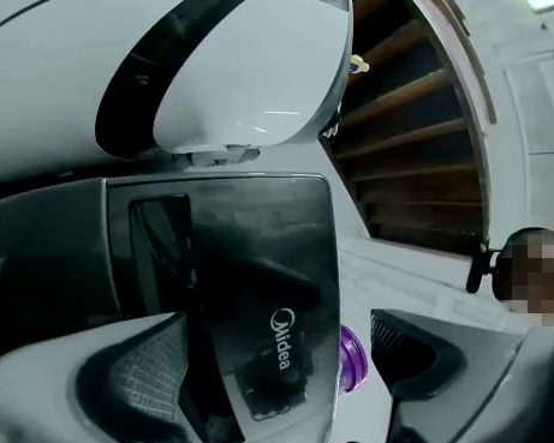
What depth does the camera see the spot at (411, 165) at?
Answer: Depth: 110.3 cm.
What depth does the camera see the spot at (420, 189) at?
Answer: Depth: 118.4 cm.
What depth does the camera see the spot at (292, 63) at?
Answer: Depth: 24.8 cm.
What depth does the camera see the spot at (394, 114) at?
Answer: Depth: 101.0 cm.
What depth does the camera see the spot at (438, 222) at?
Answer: Depth: 117.4 cm.
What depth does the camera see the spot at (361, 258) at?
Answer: Depth: 202.7 cm.
